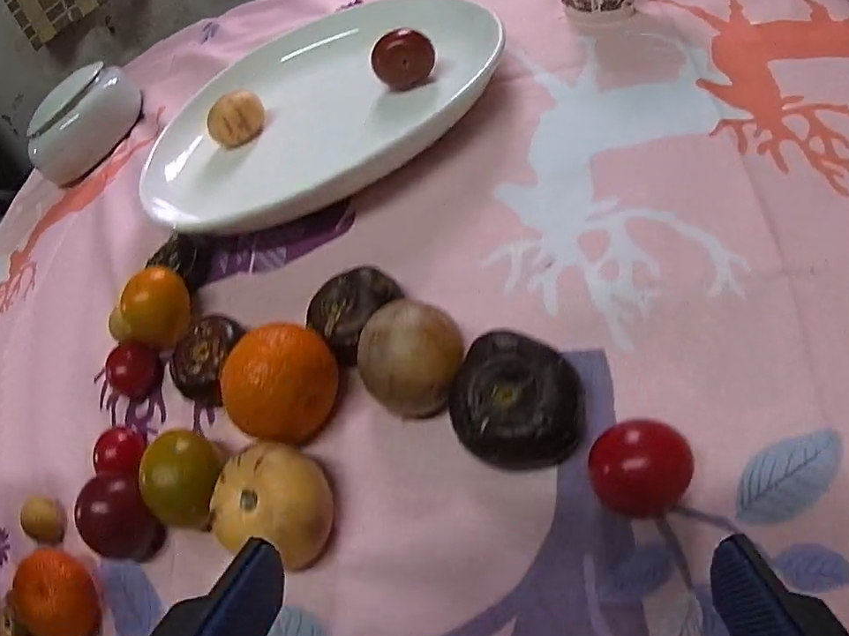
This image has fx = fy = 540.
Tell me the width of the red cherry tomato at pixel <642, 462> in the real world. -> I'd say 0.032m.
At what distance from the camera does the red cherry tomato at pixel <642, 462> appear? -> It's 0.157m away.
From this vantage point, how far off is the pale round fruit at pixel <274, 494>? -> Roughly 0.169m.
